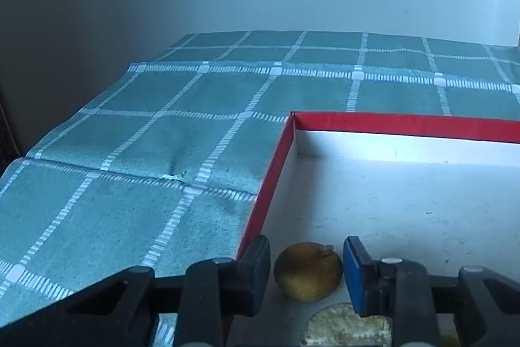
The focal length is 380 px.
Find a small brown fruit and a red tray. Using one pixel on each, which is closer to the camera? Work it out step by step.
Small brown fruit: pixel (308, 272), depth ≈ 16.0 cm
Red tray: pixel (470, 127), depth ≈ 24.9 cm
Depths: 16.0 < 24.9
Closer: small brown fruit
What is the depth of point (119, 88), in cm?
41.2
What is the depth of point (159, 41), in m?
0.717
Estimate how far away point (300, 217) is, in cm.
22.0
